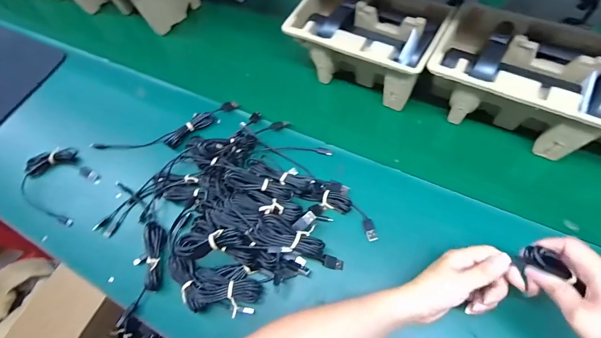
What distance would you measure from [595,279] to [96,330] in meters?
0.90

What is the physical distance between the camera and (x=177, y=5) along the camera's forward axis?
652mm

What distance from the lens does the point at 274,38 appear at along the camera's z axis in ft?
2.89

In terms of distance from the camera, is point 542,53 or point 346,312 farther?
point 542,53

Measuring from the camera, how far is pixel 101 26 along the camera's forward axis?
763 mm

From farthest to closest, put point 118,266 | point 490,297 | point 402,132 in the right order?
point 402,132
point 118,266
point 490,297

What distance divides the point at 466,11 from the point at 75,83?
77.5 cm

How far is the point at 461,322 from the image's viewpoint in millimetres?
358

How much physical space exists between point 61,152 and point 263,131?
362 mm

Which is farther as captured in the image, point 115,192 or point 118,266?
point 115,192

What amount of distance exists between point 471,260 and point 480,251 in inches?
0.59

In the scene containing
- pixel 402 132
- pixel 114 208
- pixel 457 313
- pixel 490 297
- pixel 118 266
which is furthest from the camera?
pixel 402 132

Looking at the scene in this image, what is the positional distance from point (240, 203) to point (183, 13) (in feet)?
1.72

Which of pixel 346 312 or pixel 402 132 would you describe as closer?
pixel 346 312

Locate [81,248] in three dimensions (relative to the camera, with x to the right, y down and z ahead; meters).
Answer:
(-0.333, 0.120, 0.463)

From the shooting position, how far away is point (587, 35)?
40.8 cm

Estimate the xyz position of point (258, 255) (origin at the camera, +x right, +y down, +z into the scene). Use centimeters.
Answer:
(-5.4, 11.1, 39.1)

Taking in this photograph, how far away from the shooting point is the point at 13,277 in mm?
956

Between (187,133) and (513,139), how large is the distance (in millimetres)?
531

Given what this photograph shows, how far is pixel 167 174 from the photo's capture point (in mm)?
472

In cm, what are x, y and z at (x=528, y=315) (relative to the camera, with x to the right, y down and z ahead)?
(26.5, 16.9, 35.3)

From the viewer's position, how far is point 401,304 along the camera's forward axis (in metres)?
0.33

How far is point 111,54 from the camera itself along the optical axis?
0.78m
